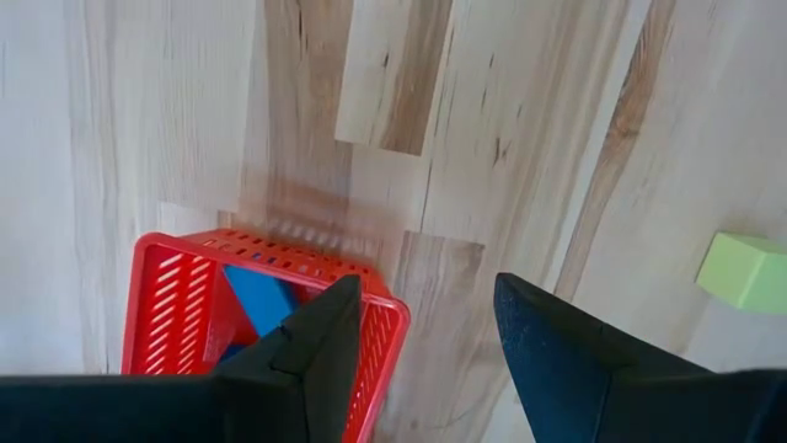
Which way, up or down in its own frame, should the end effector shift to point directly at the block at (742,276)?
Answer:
down
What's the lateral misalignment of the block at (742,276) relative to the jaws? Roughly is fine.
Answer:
right 0.16 meters
